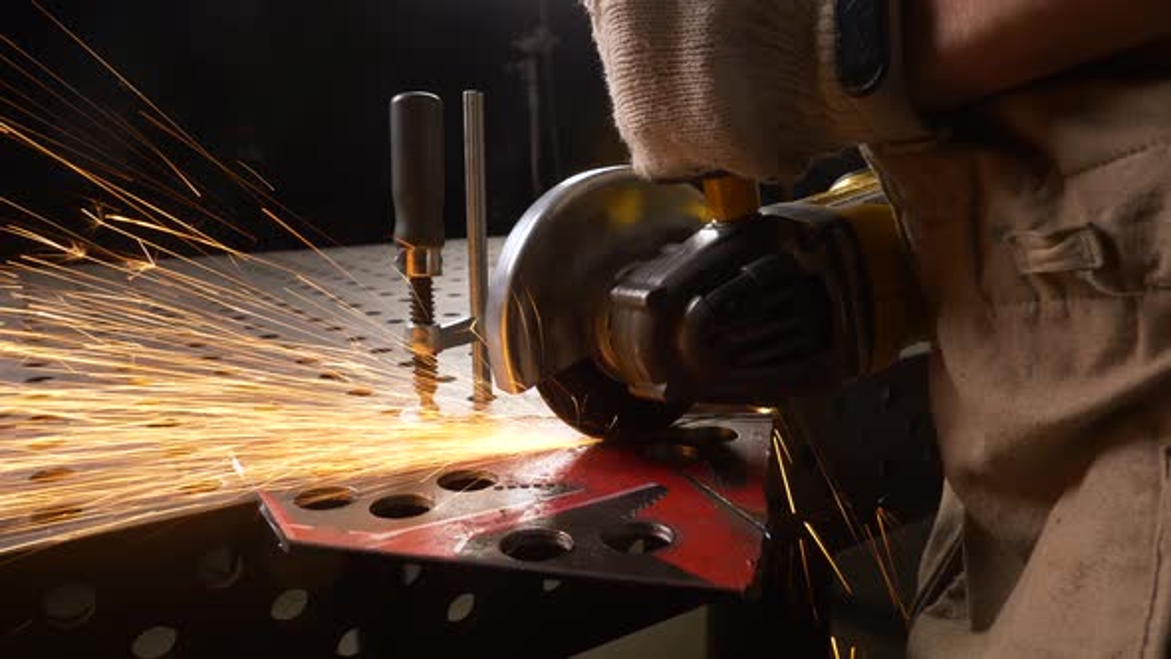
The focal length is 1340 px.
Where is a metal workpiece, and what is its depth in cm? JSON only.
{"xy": [572, 513], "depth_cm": 72.8}
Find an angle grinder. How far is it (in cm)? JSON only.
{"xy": [695, 298], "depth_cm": 69.2}
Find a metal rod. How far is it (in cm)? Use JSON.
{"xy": [477, 239], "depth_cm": 92.6}
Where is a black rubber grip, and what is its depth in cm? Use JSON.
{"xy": [417, 169], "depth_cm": 85.1}
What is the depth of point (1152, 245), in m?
0.575
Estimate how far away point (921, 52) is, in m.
0.626
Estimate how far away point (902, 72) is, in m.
0.632
